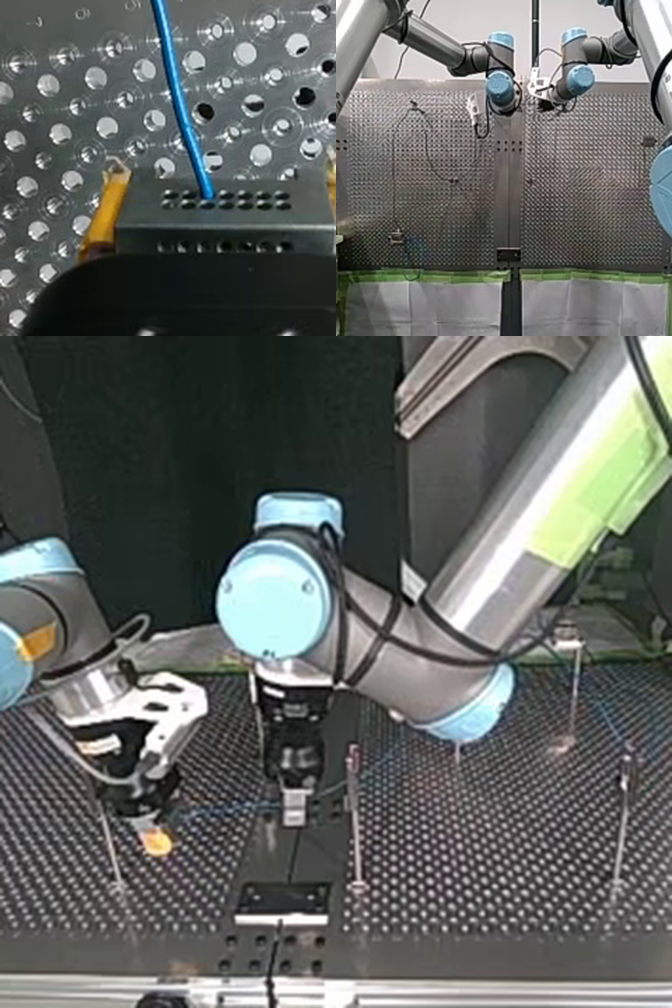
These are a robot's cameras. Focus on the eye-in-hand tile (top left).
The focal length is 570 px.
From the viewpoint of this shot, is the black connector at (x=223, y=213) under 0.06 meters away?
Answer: no
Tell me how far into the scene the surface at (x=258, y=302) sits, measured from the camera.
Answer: 0.080 meters, roughly.
